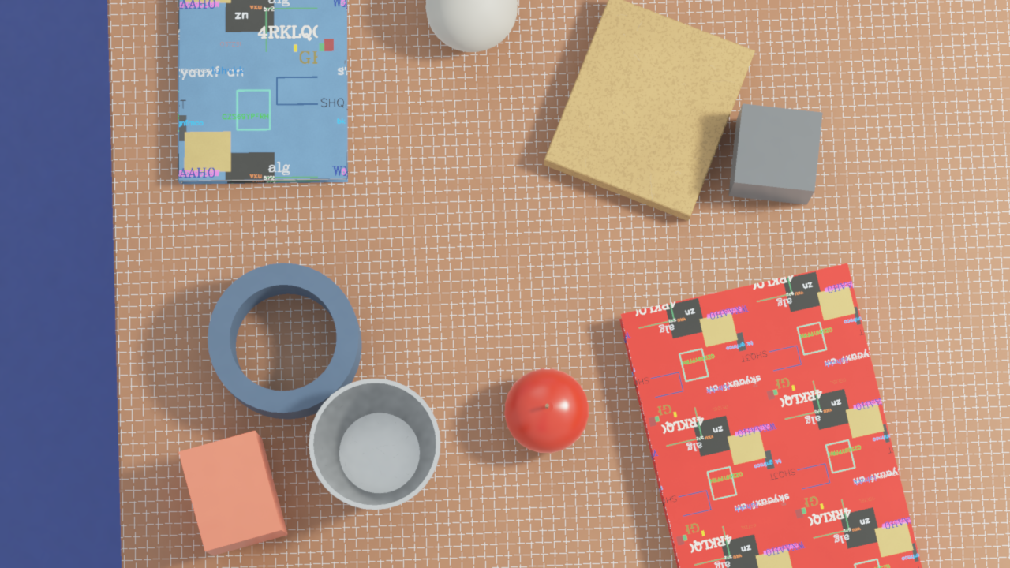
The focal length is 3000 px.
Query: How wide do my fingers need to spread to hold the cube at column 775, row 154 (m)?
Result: About 0.06 m.
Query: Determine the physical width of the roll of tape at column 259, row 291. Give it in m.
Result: Just about 0.11 m.
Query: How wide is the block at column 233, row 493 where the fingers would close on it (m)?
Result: About 0.06 m, judging by the image.
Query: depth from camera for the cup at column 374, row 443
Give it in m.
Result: The camera is 2.16 m from the cup at column 374, row 443.
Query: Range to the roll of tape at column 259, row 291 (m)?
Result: The camera is 2.13 m from the roll of tape at column 259, row 291.
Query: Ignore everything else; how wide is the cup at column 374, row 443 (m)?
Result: It measures about 0.09 m.
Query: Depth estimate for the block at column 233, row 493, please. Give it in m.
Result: Estimated at 2.10 m.
